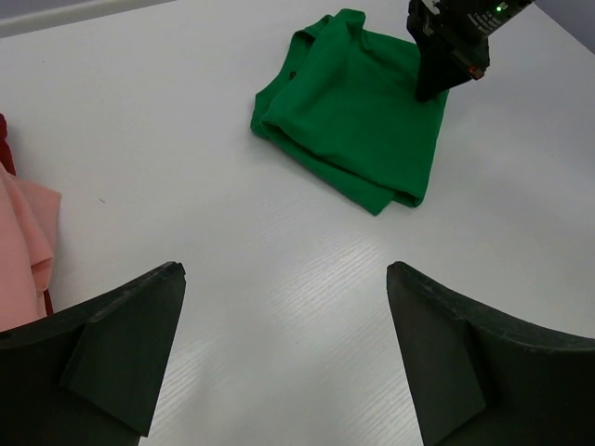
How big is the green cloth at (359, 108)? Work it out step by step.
Physical size ≈ 21.9 cm
Endpoints: (285, 62), (433, 154)
Size in the image = √((433 - 285)² + (154 - 62)²) = 174 px
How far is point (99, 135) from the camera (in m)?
0.374
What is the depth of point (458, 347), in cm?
8.4
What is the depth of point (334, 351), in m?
0.327
